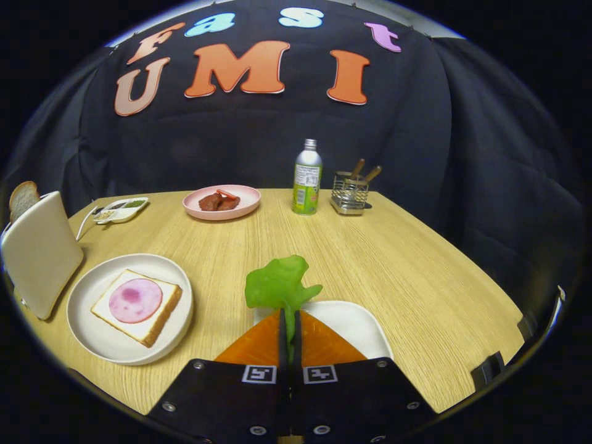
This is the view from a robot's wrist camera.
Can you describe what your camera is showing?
A gripper holds a green leaf over a wooden table set with plates of food, a toaster, a bottle and a small wire basket, in front of a dark curtain with colourful letters.
Looking at this photo, is the green-labelled bottle at column 307, row 179 farther from the camera than the wooden table at column 415, row 265? Yes or no?
Yes
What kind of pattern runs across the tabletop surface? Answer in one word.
Woodgrain
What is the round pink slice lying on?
A square slice of bread
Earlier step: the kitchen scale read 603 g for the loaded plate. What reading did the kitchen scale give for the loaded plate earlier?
603 g
